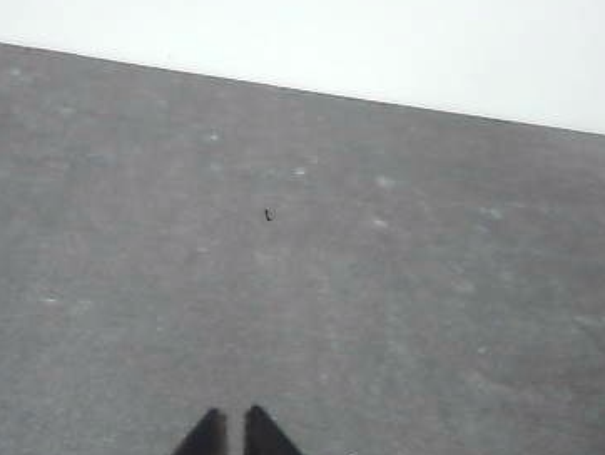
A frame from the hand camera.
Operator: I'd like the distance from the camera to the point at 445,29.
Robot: Maybe 0.726 meters.
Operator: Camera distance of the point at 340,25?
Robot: Somewhere near 0.712 meters.
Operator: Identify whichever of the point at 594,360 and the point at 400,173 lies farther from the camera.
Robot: The more distant is the point at 400,173.
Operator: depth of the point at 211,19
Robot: The depth is 0.694 meters.
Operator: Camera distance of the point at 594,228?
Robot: It's 0.578 meters away.
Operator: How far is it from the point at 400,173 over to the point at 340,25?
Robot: They're about 0.186 meters apart.
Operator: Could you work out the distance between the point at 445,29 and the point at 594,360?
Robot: 0.401 meters or so.
